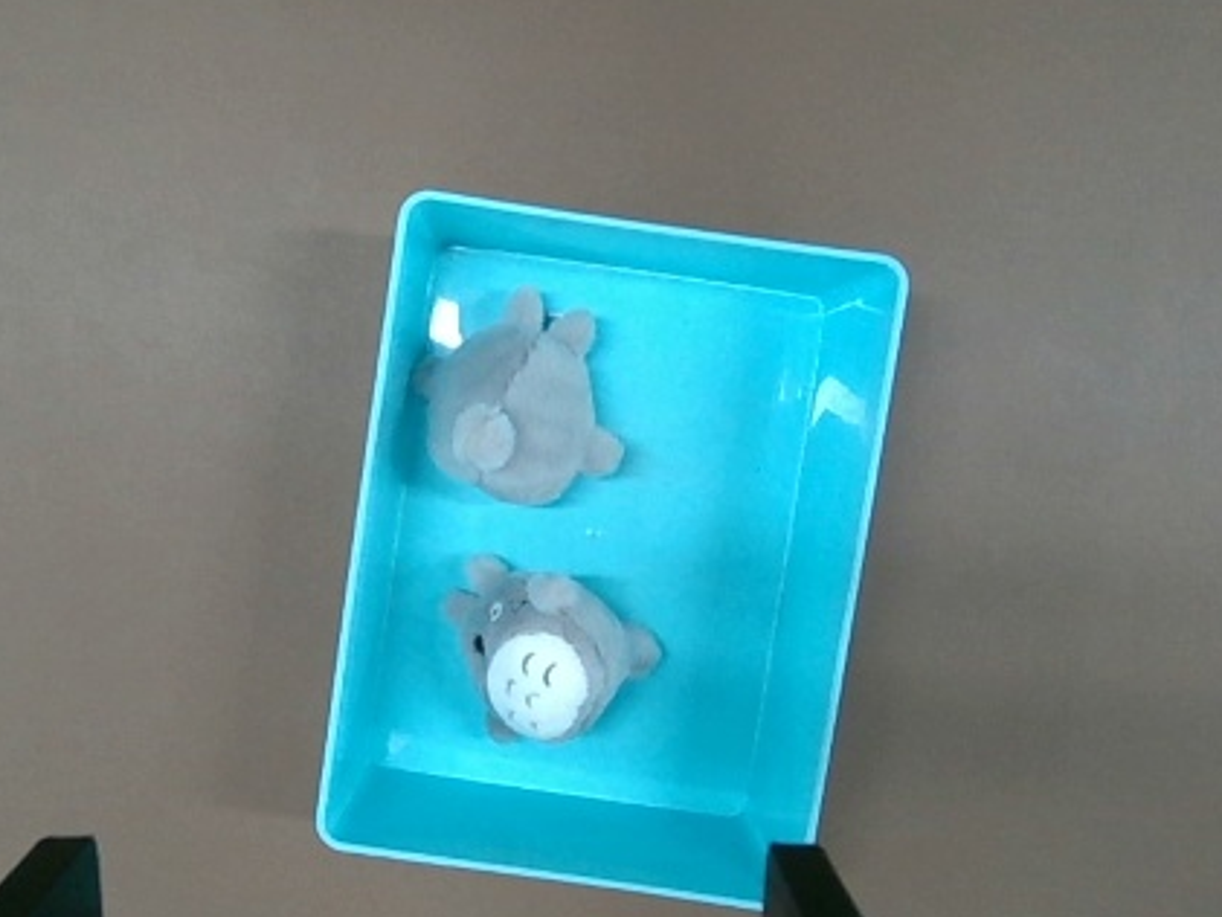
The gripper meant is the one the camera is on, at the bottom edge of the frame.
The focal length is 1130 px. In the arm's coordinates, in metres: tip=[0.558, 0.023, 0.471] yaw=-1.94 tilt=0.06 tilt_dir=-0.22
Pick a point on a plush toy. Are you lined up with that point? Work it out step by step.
Plush toy: at (547, 651)
Going straight down, the gripper lands at: (493, 572)
Gap right in the image: about 0.028 m
Gap up in the image: about -0.035 m
Image right, in the arm's axes = (cos(yaw), sin(yaw)) = (cos(-1.94), sin(-1.94)) = (-0.361, -0.933)
Image up, in the arm's axes = (-sin(yaw), cos(yaw)) = (0.933, -0.361)
Move = gap right * image right + gap up * image up = 0.028 * (-0.361, -0.933) + (-0.035) * (0.933, -0.361) = (-0.043, -0.013) m
Target = tip + move = (0.558, 0.023) + (-0.043, -0.013) = (0.515, 0.010) m
Distance to move = sqrt((-0.043)^2 + (-0.013)^2) = 0.045 m
Lined up (within 0.02 m)? 0.045 >= 0.02, so no
